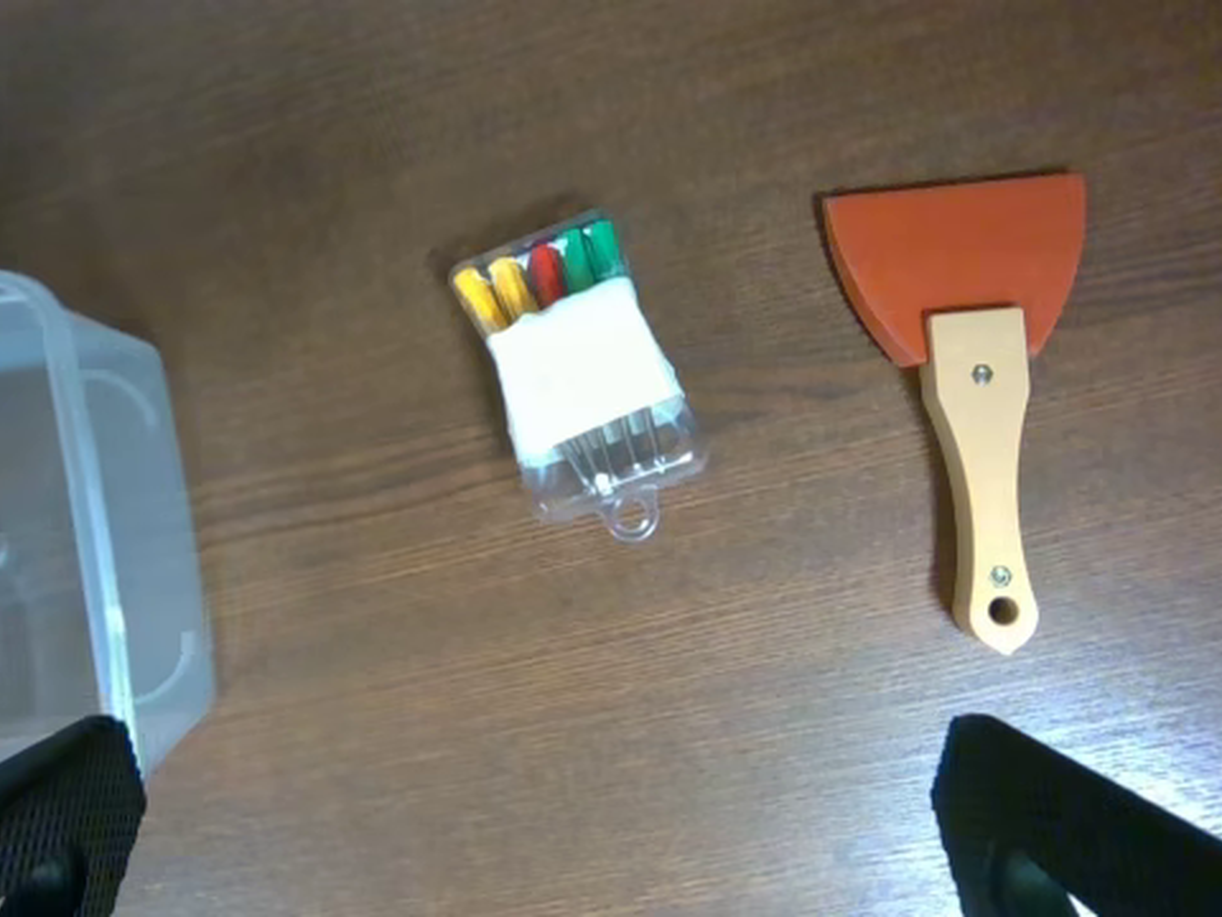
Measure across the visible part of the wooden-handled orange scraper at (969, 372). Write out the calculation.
Real size ≈ 18.0 cm
Endpoints: (952, 186), (996, 648)
Apparent size = √((996 − 952)² + (648 − 186)²) = 464 px
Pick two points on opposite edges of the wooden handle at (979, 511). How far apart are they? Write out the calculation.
Real size ≈ 12.5 cm
Endpoints: (972, 312), (985, 643)
Apparent size = √((985 − 972)² + (643 − 312)²) = 331 px
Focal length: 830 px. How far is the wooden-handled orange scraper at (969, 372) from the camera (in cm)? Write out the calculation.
Depth = focal length × real size ÷ apparent size = 830 × 18.0 ÷ 464 = 32.2 cm
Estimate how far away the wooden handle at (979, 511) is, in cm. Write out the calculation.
Depth = focal length × real size ÷ apparent size = 830 × 12.5 ÷ 331 = 31.3 cm
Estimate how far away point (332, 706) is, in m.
0.352
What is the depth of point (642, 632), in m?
0.338
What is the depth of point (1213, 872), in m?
0.059
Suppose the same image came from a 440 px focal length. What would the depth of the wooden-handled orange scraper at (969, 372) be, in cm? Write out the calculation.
Depth = focal length × real size ÷ apparent size = 440 × 18.0 ÷ 464 = 17.1 cm
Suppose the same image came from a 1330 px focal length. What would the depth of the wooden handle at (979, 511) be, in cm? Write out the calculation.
Depth = focal length × real size ÷ apparent size = 1330 × 12.5 ÷ 331 = 50.2 cm
